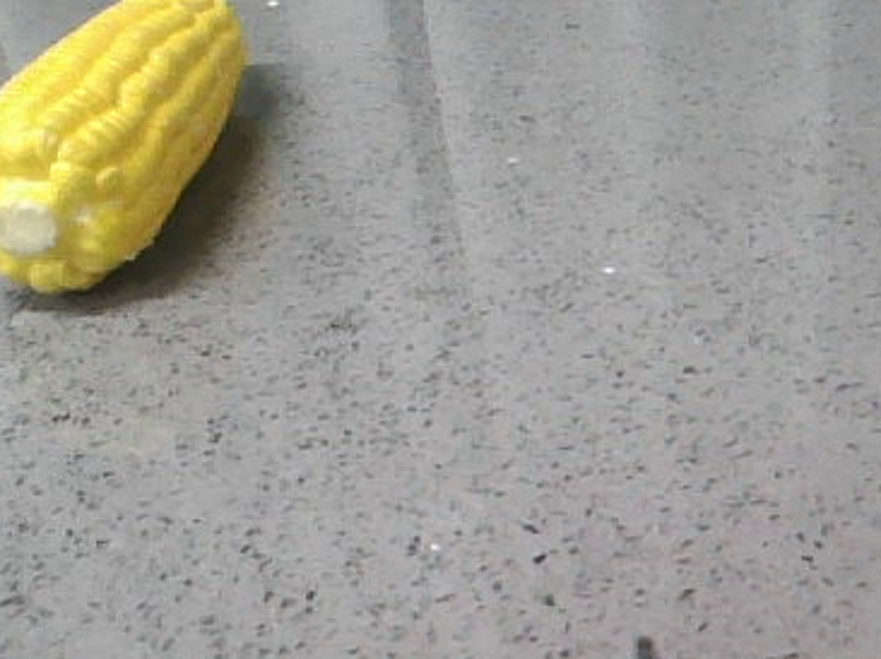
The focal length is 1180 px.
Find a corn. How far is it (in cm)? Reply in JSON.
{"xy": [61, 176], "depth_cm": 27.7}
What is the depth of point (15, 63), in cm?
46.8
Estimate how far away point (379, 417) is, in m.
0.251
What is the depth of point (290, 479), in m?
0.235
